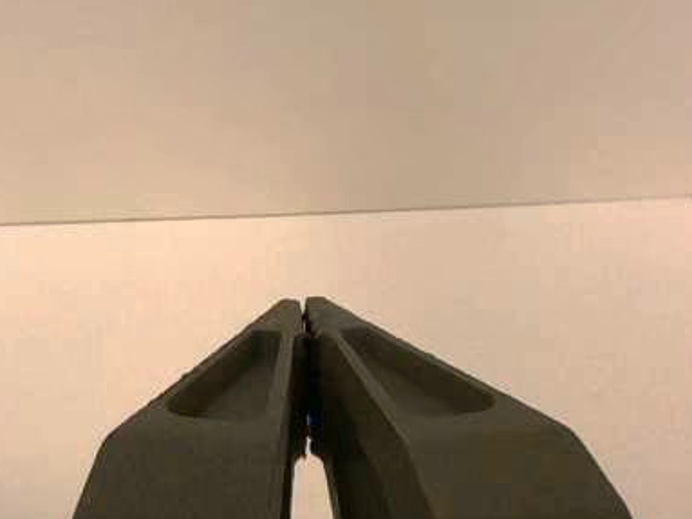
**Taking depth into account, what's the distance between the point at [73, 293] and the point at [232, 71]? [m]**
0.241 metres

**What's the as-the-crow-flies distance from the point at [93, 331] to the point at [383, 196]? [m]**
0.282 metres

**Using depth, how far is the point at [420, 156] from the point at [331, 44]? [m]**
0.132 metres

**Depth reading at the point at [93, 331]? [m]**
0.628 metres

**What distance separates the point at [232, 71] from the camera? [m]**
0.618 metres

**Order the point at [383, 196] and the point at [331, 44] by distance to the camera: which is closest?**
The point at [331, 44]

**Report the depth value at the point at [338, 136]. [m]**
0.662 metres

